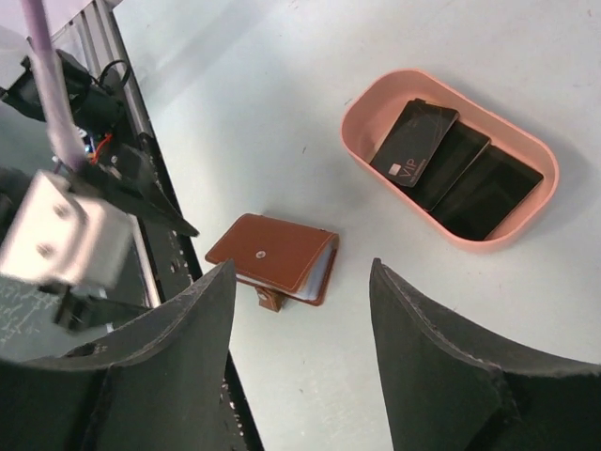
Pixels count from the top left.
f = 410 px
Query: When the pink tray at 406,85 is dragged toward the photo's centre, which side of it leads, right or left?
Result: left
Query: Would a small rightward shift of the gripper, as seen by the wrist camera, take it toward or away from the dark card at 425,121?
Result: toward
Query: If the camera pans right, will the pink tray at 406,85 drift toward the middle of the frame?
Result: yes
